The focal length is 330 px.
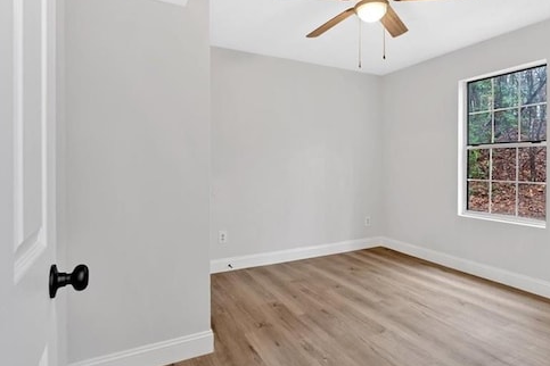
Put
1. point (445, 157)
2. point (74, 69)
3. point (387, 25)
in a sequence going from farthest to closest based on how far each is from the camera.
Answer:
point (445, 157)
point (387, 25)
point (74, 69)

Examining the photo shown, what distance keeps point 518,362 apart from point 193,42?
9.18ft

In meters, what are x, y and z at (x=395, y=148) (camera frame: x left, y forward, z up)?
(-1.70, 4.51, 0.49)

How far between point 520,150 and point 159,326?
11.4ft

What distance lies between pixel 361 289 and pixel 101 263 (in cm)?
224

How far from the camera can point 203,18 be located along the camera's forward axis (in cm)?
211

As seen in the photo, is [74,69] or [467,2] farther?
[467,2]

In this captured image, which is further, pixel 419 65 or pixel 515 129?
pixel 419 65

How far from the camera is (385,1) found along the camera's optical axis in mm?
2021

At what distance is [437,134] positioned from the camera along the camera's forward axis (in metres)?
3.86

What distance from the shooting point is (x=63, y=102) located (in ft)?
5.89

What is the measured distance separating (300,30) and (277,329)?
8.80ft

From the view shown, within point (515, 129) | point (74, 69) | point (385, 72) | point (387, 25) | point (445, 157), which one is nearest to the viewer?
point (74, 69)

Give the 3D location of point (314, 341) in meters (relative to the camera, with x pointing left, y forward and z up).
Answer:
(-0.28, 2.29, -1.08)

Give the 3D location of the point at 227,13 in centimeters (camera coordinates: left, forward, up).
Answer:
(40, 290, 148)

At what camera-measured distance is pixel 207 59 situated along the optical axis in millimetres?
2119

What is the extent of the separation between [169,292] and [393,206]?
3.41m

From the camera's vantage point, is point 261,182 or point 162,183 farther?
point 261,182

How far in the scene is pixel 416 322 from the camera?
8.14ft

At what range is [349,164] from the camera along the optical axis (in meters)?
4.55

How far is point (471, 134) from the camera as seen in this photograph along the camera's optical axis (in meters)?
3.57

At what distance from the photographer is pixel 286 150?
4.17 m

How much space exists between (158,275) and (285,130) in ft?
8.32
